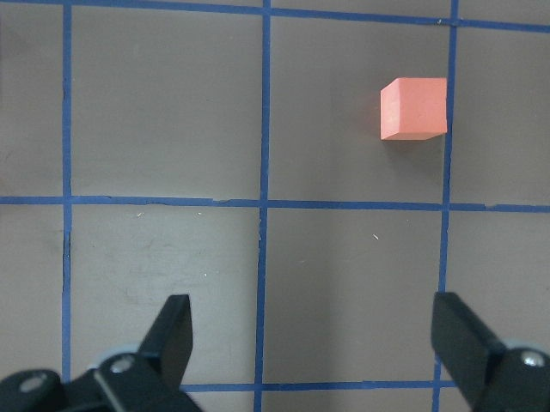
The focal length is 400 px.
Can you tell me how I should move the hand, sideways, vertically and forward or back, to get to the orange block? [inches] A rough figure will do. Format: JSON Positive means right and down and forward. Answer: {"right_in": 5, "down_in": -4, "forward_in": 13}
